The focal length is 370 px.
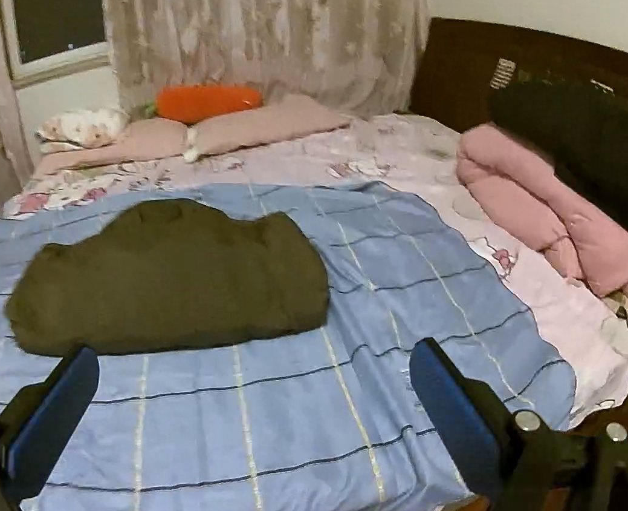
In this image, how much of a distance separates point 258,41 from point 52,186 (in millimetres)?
1146

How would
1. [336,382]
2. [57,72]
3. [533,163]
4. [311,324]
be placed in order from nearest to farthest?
[336,382], [311,324], [533,163], [57,72]

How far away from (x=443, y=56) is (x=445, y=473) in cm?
191.5

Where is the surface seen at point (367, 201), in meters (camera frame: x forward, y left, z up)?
(1.017, -0.149, 0.148)

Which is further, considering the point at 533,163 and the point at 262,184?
the point at 262,184

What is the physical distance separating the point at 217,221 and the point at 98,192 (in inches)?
25.62

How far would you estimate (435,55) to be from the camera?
174.1 centimetres

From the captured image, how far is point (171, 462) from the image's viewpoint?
0.412 m

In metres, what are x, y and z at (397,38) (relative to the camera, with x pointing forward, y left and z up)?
(1.729, -0.490, 1.146)

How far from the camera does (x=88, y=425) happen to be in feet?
1.429

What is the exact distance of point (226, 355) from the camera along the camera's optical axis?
0.585 m

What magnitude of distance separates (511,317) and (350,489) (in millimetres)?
450

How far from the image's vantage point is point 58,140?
1209 millimetres

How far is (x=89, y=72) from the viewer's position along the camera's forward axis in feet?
4.561

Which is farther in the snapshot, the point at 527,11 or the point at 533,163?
the point at 527,11

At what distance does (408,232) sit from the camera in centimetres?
89.2

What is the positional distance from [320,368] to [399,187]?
0.687 metres

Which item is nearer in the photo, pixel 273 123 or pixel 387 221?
pixel 387 221

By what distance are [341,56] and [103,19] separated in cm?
122.9

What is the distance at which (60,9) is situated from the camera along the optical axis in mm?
1206

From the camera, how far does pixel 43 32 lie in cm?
123.7

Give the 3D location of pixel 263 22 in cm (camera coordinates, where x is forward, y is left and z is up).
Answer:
(150.9, 20.6, 110.1)

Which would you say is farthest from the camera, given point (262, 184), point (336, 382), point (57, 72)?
point (57, 72)
